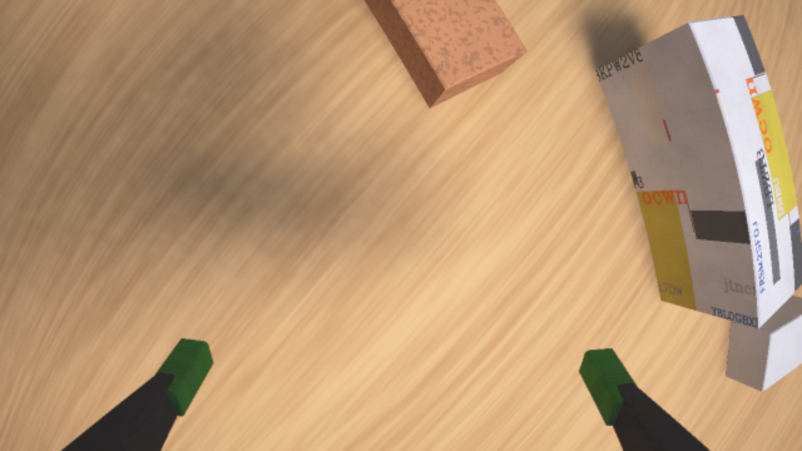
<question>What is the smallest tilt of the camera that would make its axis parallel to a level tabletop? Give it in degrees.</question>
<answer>82 degrees</answer>
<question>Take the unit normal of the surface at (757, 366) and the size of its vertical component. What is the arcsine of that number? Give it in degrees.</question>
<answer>0 degrees</answer>
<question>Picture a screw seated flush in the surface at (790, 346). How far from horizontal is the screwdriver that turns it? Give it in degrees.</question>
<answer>90 degrees</answer>
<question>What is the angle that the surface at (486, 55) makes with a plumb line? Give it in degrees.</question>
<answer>90 degrees</answer>
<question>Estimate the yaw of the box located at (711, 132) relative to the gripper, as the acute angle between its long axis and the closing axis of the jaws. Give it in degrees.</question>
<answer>68 degrees</answer>
